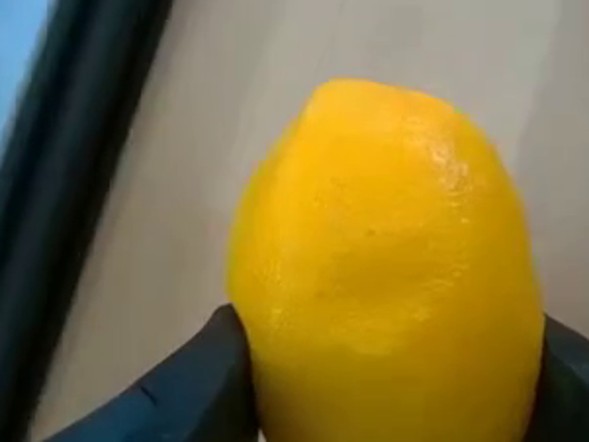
- Which is nearer in depth, the point at (255, 235) or the point at (8, 257)?
= point at (255, 235)
- Which is nearer in depth, the point at (226, 372) or the point at (155, 323)?
= point at (226, 372)
- Which is nearer in depth, the point at (272, 65) or the point at (482, 413)?
= point at (482, 413)
- Between the point at (482, 413) and the point at (8, 257), how far is it, in m? Roughly is fine. Just the number.
= 0.12
